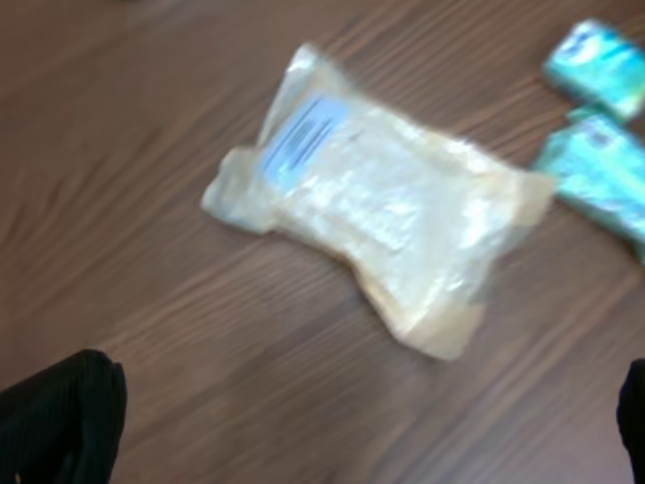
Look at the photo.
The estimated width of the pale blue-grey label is 32mm.
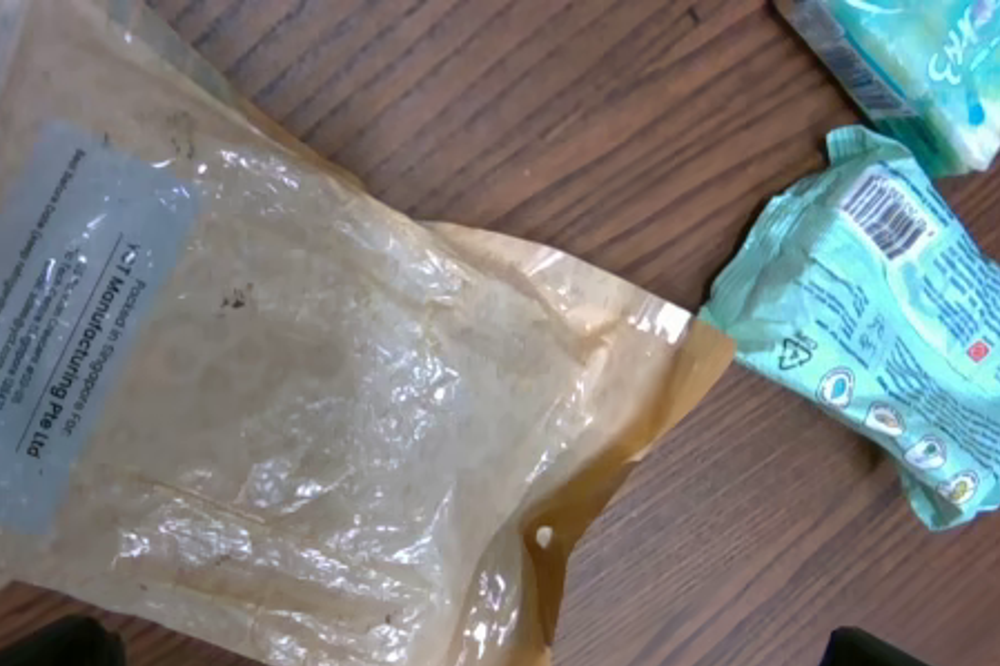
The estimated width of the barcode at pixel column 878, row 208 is 15mm.
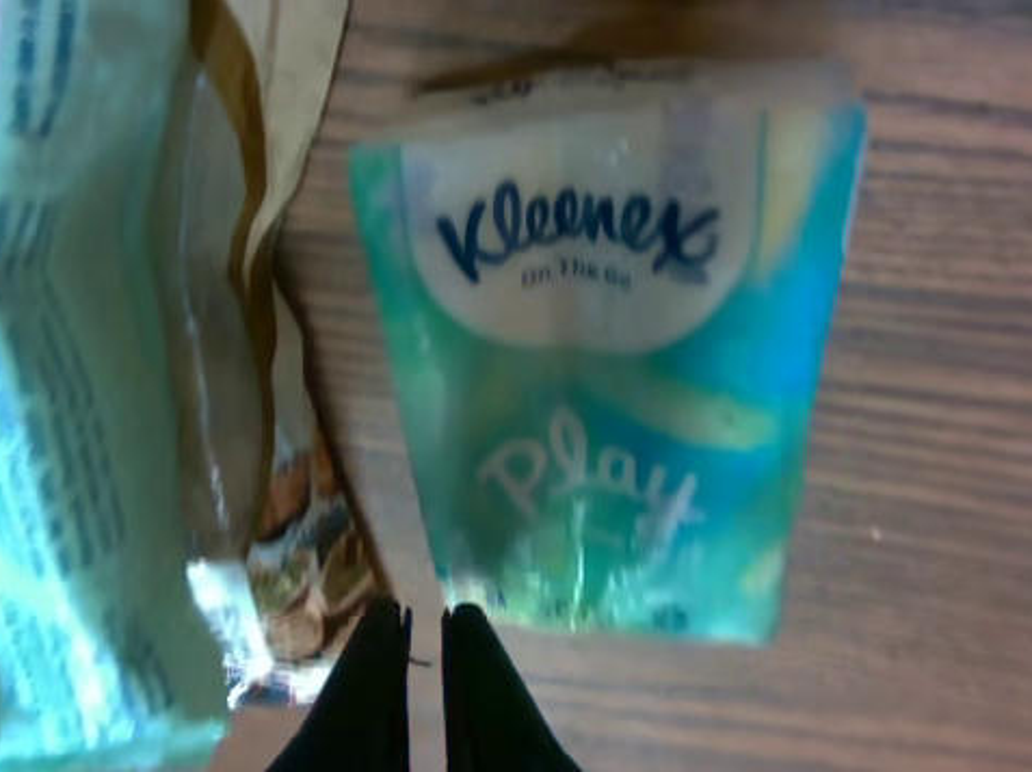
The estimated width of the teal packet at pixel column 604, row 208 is 49mm.
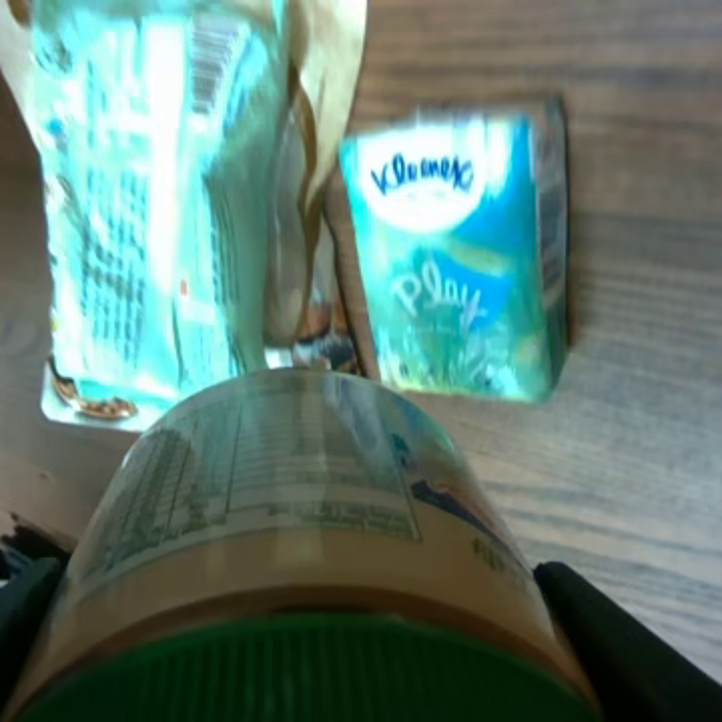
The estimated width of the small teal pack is 53mm.
